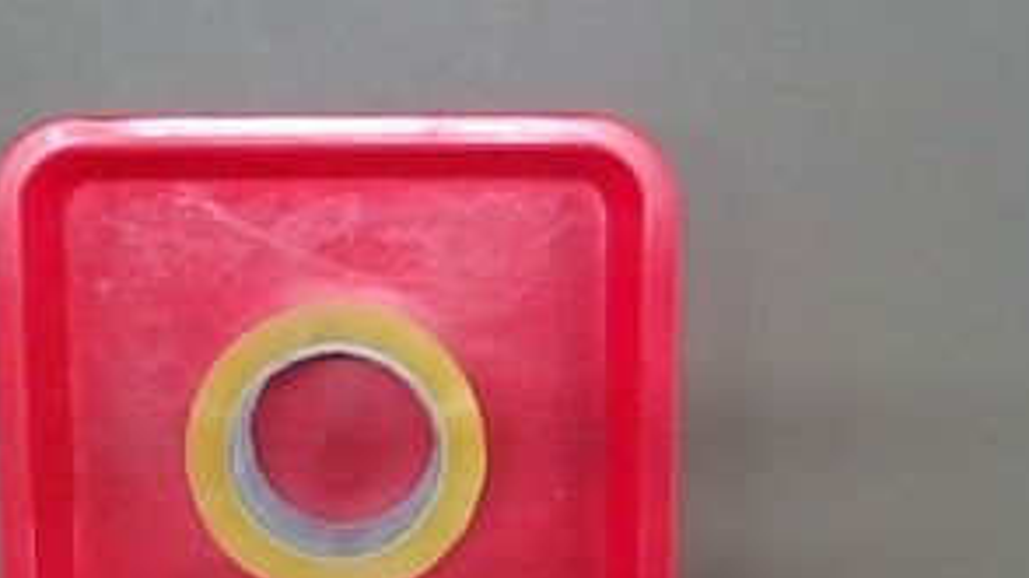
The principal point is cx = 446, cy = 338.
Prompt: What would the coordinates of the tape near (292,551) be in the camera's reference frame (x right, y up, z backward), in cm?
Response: [-5.8, -8.0, -51.1]

